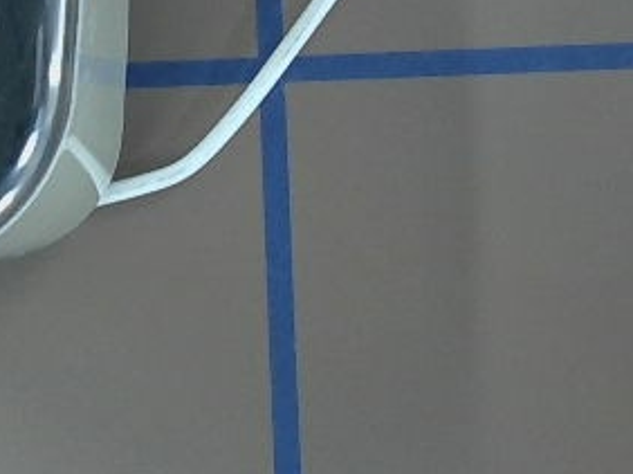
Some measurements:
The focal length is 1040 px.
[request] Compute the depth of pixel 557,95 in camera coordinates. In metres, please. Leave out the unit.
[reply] 0.402
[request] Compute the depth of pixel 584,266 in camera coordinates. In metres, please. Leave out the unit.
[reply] 0.405
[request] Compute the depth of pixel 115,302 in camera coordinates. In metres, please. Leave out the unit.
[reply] 0.385
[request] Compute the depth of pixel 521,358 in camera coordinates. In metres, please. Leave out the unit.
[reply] 0.403
